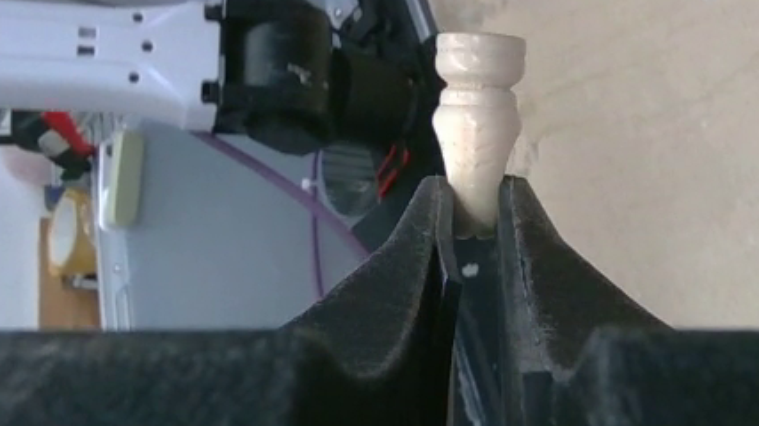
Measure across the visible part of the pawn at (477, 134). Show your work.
Real size: about 1.6 cm
Endpoints: (435, 132), (515, 136)
Apparent size = sqrt((515 - 435)^2 + (136 - 132)^2) = 80 px
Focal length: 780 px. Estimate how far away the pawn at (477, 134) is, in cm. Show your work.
Distance from the camera = focal length * real size / apparent size = 780 * 1.6 / 80 = 15.6 cm
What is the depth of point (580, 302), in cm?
8.4
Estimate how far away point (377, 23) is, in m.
0.567
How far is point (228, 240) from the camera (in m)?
0.699
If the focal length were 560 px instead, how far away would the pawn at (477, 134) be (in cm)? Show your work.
Distance from the camera = focal length * real size / apparent size = 560 * 1.6 / 80 = 11.2 cm
